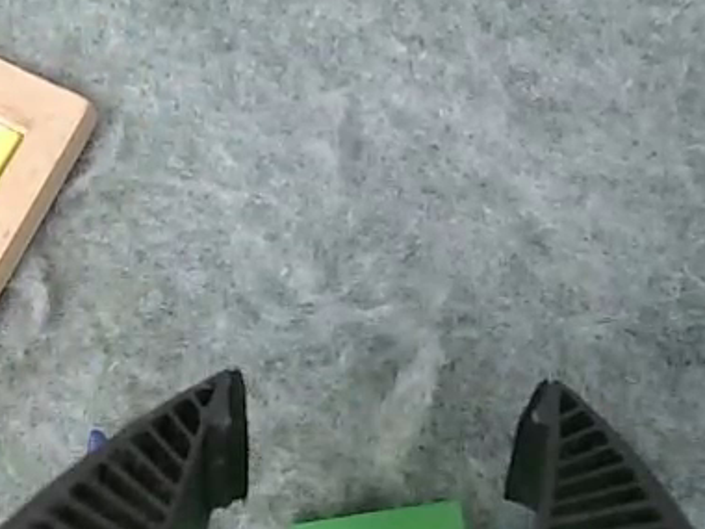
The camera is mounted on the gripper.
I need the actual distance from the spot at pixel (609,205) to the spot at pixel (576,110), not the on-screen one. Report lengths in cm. 2.5 cm
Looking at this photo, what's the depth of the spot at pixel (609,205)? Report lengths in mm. 206 mm
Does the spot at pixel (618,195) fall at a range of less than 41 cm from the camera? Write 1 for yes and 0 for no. 1
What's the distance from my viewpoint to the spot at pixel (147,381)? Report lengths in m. 0.189 m
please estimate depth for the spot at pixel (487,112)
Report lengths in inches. 8.2 in
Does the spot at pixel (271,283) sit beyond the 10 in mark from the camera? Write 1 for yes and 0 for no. 0
